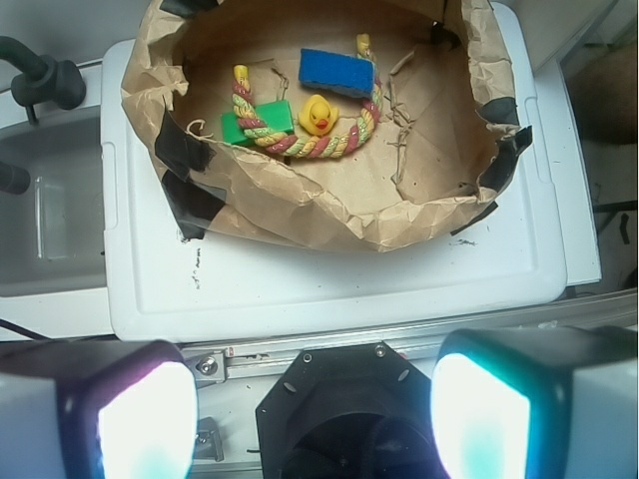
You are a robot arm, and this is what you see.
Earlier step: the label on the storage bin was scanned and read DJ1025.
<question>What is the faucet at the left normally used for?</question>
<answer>Dispensing water</answer>
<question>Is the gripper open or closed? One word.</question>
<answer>Open</answer>
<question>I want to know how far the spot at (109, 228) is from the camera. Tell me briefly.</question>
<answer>Close to 30.2cm.</answer>
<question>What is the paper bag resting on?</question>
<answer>It is resting on a white plastic lid or board beside a sink.</answer>
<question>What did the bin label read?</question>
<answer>DJ1025</answer>
